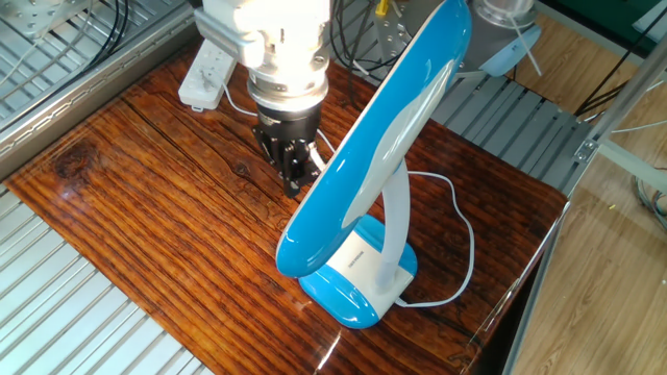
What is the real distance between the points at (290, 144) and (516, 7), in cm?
49.3
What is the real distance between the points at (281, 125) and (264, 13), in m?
0.13
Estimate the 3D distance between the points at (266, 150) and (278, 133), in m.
0.09
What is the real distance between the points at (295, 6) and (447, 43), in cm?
57.8
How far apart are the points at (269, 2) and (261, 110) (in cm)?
13.1
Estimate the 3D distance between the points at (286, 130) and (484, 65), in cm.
52.2
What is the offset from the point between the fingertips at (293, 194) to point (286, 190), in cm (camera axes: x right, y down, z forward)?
-0.8, -0.6, -1.5
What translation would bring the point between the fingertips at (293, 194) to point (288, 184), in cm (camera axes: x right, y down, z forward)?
-0.5, -1.3, -2.7
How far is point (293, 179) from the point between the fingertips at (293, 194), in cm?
4.8
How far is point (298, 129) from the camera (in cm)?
53.3
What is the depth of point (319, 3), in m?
0.45
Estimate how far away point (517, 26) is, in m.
0.83
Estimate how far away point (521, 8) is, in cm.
80.4
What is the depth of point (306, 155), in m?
0.56
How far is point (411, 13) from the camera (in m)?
0.96
